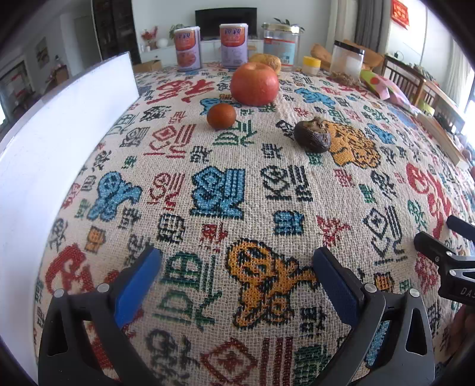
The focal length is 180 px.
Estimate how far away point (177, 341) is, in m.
0.080
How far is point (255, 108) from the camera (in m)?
0.230
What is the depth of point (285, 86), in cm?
29.5
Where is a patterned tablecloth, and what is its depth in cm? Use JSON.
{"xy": [237, 190], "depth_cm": 14.6}
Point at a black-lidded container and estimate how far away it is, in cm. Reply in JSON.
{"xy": [346, 61], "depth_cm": 30.3}
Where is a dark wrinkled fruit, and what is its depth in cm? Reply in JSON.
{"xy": [312, 136], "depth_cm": 15.8}
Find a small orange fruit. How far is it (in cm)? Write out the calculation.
Position in the image: (221, 116)
Edges: (206, 118), (236, 114)
Span in the image = sqrt((236 - 206)^2 + (118 - 114)^2) = 30 px
Physical span: about 3.2 cm
Depth = focal length * physical span / span in the image = 180 * 3.2 / 30 = 19.2 cm
